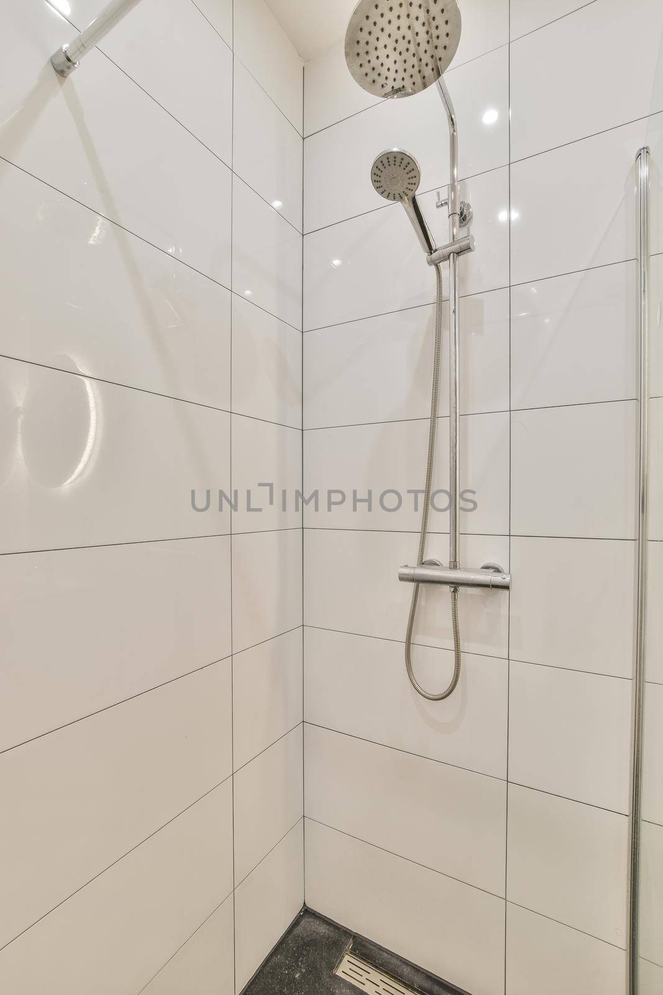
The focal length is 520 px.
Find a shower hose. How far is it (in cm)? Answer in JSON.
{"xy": [427, 517], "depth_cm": 121.4}
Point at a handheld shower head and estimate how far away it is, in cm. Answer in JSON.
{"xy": [402, 188], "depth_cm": 102.3}
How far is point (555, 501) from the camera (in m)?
1.106
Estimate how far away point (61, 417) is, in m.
0.846
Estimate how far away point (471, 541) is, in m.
1.195
